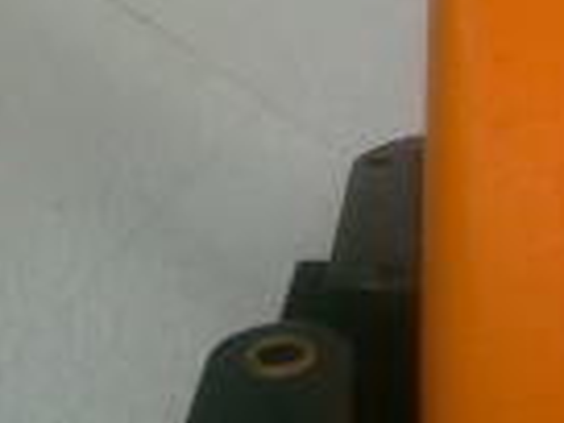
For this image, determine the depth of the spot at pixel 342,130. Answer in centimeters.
21.6 cm
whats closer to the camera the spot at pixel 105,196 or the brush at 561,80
the brush at 561,80
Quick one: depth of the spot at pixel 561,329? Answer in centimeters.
6.9 cm
